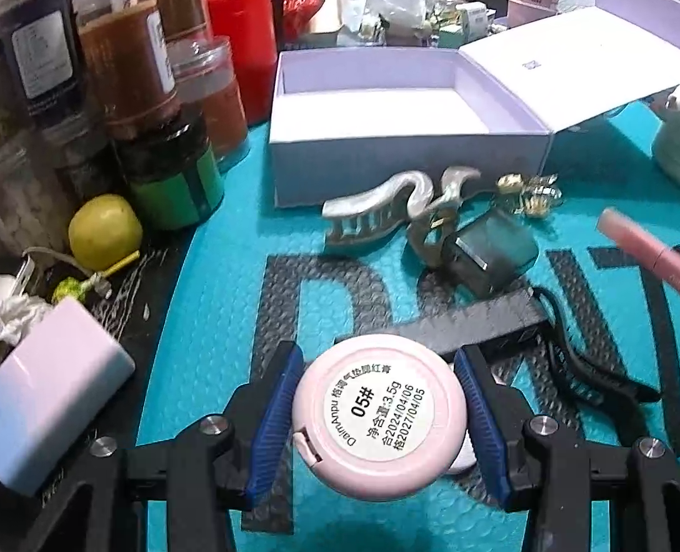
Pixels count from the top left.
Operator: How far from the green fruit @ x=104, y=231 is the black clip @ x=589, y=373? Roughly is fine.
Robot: I'd say 31 cm.
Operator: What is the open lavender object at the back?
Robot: It is an empty box with its lid folded open.
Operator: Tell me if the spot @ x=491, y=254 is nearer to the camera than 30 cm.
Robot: Yep
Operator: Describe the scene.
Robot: A gripper with blue pads holds a round pink compact with a printed label above a teal mat with large black lettering. Hair clips, a dark glossy object and a pink tube lie on the mat, with an open lavender box behind them. Jars, a yellow-green fruit and a pink and blue object sit on the dark surface to the left.
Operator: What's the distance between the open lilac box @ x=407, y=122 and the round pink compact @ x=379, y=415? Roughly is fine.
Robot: approx 35 cm
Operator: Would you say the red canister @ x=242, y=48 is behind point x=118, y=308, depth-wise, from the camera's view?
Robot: Yep
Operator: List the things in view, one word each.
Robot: Compact, gripper, box, clips, jars, fruit, mat, tube
